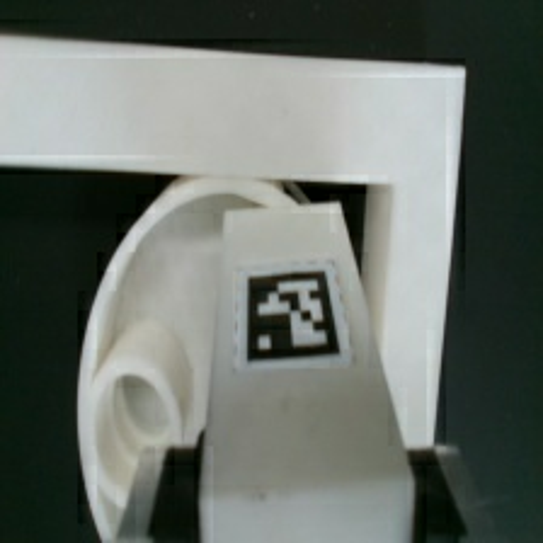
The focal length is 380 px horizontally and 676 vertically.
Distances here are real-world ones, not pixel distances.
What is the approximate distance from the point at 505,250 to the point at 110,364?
0.150 metres

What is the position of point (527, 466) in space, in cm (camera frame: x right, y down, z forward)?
(11.1, 5.0, 16.9)

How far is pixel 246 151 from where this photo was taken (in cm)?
11.3

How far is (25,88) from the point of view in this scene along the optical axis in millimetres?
106

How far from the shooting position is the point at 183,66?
107 mm

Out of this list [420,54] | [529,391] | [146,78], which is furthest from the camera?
[529,391]

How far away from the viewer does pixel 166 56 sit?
0.107 m

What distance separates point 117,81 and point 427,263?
0.097 metres

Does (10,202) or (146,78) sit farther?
(10,202)

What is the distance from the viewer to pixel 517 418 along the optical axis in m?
0.165

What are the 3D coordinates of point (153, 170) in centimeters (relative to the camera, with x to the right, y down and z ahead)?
(-3.6, -1.6, 11.3)

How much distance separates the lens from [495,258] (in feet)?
0.502

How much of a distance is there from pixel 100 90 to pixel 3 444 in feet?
0.351

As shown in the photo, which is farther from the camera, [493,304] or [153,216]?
[493,304]

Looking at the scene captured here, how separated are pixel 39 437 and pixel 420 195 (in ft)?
0.513

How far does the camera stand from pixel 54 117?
10.8cm

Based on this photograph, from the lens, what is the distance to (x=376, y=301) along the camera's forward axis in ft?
0.420

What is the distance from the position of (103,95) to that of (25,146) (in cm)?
2.4

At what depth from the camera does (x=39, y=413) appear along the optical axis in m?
0.157

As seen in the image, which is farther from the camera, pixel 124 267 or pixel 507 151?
pixel 507 151

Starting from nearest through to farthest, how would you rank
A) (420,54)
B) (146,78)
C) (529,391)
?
(146,78) → (420,54) → (529,391)

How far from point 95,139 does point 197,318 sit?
0.165 ft

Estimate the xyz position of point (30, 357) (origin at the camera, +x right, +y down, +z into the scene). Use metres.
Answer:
(-0.097, 0.020, 0.153)
